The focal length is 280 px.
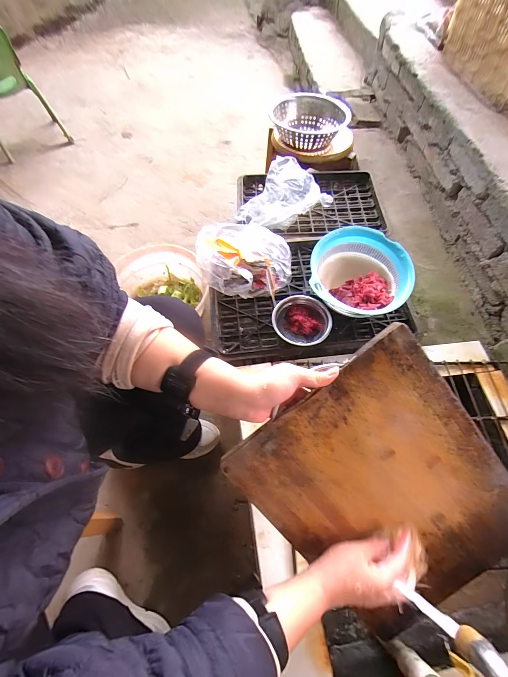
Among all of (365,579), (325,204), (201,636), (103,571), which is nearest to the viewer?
(201,636)

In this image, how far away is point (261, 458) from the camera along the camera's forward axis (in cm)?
35.9

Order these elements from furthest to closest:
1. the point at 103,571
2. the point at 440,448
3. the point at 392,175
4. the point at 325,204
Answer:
1. the point at 392,175
2. the point at 325,204
3. the point at 103,571
4. the point at 440,448

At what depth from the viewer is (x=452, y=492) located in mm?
373

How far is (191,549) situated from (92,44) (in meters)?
2.605

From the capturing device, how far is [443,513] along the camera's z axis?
1.233ft

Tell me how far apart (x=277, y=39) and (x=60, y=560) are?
216.6 cm

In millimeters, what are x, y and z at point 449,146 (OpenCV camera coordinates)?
(568, -551, 836)

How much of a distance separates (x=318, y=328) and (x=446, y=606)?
605 millimetres

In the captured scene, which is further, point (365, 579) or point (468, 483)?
point (468, 483)

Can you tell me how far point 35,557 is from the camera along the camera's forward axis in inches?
7.57

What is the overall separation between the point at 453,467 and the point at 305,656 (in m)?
0.339

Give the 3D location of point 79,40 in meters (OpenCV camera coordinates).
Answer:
(-1.004, -1.718, 1.809)

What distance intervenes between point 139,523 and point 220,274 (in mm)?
631

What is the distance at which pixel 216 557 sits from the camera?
635 millimetres

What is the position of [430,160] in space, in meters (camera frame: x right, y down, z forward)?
(0.572, -0.568, 0.930)

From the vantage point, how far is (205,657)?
22.9cm

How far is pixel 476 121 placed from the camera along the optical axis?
2.623 feet

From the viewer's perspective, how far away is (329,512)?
1.213 ft

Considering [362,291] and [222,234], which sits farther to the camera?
[222,234]

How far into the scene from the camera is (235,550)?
64.1 cm

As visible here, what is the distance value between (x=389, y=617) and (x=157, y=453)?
1.742 ft

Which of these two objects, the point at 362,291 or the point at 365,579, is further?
the point at 362,291
